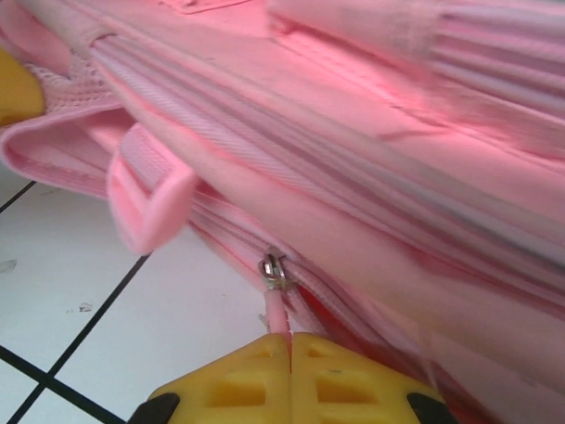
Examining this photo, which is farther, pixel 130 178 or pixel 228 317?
pixel 228 317

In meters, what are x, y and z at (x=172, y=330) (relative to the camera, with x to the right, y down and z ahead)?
(-0.046, 0.050, 0.153)

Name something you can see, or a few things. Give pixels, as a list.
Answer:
- metal slider [273, 269]

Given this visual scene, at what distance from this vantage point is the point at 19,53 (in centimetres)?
14.0

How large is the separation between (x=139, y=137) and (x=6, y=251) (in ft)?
0.46

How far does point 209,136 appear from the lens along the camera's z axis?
0.08 meters

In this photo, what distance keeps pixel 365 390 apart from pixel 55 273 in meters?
0.17

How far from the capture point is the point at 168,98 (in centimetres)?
8.4

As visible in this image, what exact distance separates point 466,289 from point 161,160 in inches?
3.07

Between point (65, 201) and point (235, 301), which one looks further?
point (65, 201)

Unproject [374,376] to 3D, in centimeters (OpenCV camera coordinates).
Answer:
(1.7, 3.1, 6.8)

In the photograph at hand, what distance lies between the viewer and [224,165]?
80mm

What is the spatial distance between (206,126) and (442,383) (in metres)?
0.08

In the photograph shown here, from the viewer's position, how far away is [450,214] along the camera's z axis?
5.9 cm

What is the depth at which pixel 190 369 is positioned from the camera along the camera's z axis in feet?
0.46

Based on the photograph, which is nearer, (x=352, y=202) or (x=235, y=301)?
(x=352, y=202)

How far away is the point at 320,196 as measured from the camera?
7.1 cm

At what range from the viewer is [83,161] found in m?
0.14
